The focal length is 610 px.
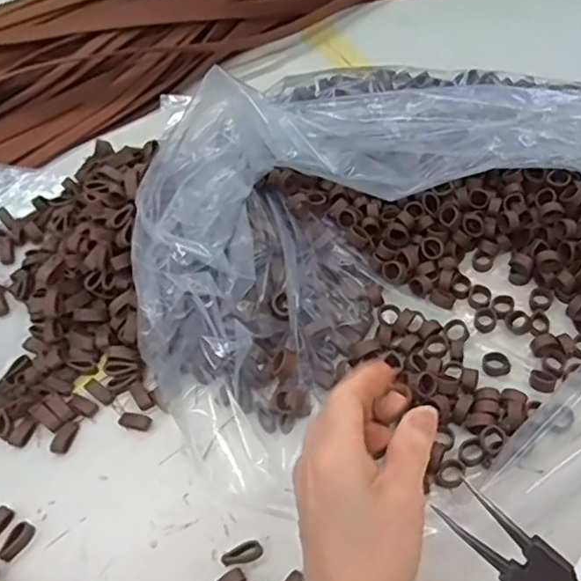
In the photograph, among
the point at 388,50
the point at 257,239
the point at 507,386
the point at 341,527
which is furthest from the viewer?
the point at 388,50

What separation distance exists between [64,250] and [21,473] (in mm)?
162

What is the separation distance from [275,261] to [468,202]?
0.165 m

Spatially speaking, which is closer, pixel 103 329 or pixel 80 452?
pixel 80 452

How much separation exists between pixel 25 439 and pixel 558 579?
0.364 meters

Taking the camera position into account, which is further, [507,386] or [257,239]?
[257,239]

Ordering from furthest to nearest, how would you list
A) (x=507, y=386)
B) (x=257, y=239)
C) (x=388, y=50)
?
(x=388, y=50), (x=257, y=239), (x=507, y=386)

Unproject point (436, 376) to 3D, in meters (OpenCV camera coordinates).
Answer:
(0.101, 0.059, 0.407)

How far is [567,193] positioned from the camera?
464 mm

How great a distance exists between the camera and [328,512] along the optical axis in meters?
0.249

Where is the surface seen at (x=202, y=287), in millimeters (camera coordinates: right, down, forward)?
(-52, -1, 400)

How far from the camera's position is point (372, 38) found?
69.3 centimetres

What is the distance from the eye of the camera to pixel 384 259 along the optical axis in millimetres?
484

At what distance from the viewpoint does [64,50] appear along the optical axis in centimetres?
66.1

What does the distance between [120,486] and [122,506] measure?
0.014m

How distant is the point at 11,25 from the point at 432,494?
2.075ft

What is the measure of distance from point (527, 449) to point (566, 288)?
0.431ft

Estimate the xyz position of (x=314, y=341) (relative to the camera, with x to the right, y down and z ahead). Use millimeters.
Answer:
(20, 39, 450)

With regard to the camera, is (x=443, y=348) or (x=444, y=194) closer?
(x=443, y=348)

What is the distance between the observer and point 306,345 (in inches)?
17.59

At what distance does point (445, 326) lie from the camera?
17.73 inches

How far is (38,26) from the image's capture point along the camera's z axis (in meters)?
0.689

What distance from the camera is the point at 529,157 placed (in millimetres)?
389
